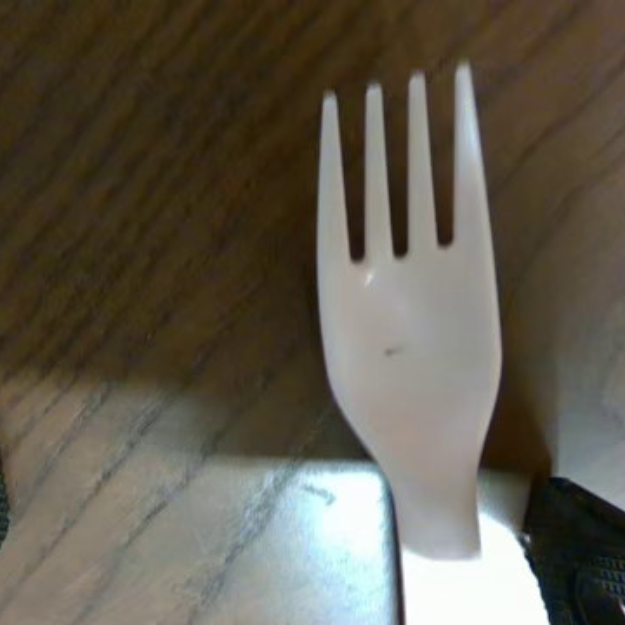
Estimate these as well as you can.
From the hand's current position, the fork is to the right.
In my own camera frame, to point at the fork I have to go up.
The fork lies at roughly 3.1 in from the camera.
